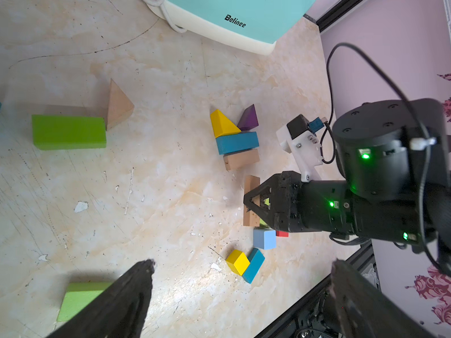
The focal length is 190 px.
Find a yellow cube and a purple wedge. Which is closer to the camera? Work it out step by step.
Yellow cube: at (237, 260), depth: about 31.0 cm
Purple wedge: at (248, 116), depth: about 36.7 cm
Compare the depths: 31.0 < 36.7
Closer to the camera: yellow cube
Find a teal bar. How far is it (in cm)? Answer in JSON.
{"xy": [237, 141], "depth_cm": 35.7}
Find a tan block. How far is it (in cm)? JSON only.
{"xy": [241, 159], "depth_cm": 35.9}
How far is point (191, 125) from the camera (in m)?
0.32
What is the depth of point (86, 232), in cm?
22.3
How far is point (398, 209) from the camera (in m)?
0.17
